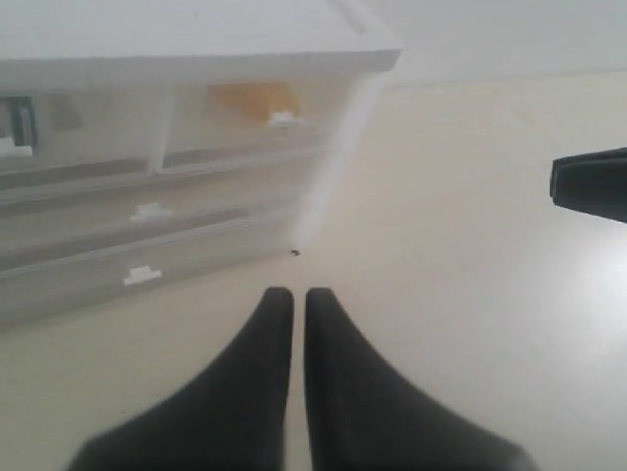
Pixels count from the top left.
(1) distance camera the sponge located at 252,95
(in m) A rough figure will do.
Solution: around 0.34 meters
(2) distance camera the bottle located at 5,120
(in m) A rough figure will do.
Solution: around 0.26 meters
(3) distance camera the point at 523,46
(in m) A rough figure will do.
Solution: around 0.92 meters
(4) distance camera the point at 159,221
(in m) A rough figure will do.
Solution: around 0.39 meters
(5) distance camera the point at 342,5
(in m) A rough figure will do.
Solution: around 0.41 meters
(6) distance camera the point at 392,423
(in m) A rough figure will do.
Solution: around 0.06 meters
